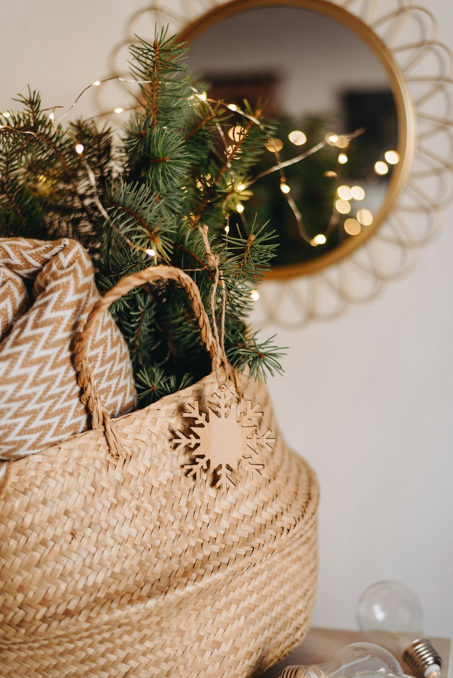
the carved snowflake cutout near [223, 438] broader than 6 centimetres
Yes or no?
yes

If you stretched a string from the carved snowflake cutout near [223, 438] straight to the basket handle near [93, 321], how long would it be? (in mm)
182 millimetres

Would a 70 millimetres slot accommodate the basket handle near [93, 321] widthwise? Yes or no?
no

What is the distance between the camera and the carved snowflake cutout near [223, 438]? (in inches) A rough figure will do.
29 inches

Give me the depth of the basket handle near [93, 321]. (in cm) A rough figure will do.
66 centimetres

